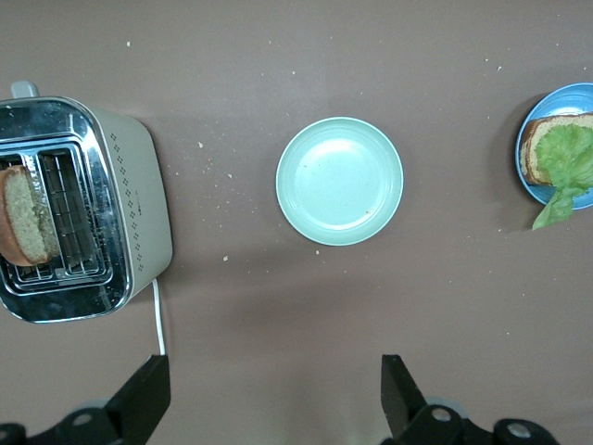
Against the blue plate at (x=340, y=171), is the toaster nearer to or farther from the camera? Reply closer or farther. Closer
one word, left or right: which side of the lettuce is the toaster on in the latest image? Left
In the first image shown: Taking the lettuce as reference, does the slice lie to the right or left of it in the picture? Left
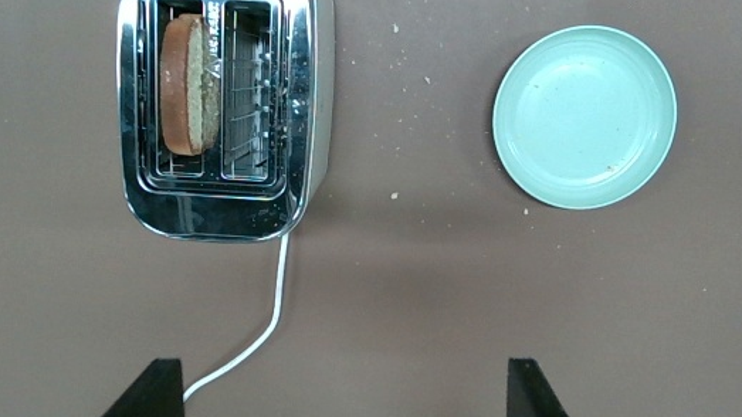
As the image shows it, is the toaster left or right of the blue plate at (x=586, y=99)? Left
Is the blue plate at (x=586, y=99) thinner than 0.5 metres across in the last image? Yes
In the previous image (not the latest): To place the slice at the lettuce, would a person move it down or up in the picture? Up
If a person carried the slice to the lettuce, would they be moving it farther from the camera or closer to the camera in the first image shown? Farther
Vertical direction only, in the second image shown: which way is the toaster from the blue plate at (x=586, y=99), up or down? Up
